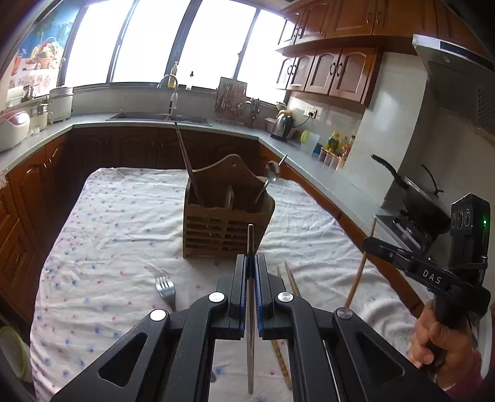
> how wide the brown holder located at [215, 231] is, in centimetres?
14.7 cm
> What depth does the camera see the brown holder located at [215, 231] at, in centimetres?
That's 31.7 cm.
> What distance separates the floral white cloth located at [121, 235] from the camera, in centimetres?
The floral white cloth located at [121, 235] sits about 32.3 cm away.
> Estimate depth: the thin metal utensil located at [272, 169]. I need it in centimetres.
It's 33.9 cm away.
